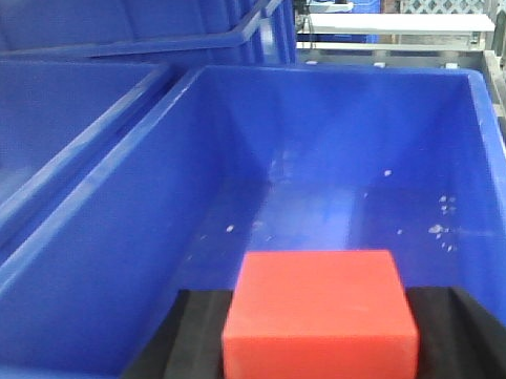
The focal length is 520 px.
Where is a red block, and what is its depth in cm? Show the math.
Position in the image: (321, 336)
Edges: (224, 351), (417, 351)
Apparent size = 417 − 224 = 193 px
True size ≈ 3.3 cm
Depth = focal length × true size ÷ apparent size = 520 × 3.3 ÷ 193 = 8.9 cm
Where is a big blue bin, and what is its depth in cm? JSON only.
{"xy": [312, 158], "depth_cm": 71.3}
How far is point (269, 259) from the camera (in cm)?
11.3
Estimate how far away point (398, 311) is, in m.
0.096
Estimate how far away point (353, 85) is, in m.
0.654
